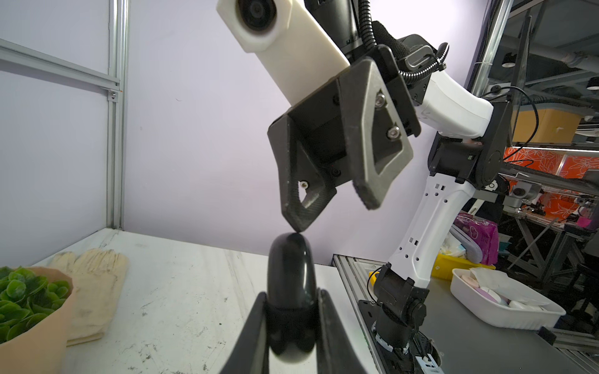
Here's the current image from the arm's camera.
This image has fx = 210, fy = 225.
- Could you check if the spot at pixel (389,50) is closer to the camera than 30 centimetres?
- yes
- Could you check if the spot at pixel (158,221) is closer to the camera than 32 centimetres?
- no
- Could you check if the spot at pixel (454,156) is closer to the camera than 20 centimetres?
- no
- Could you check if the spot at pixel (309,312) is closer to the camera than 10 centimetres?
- yes
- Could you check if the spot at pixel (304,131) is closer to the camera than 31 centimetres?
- yes
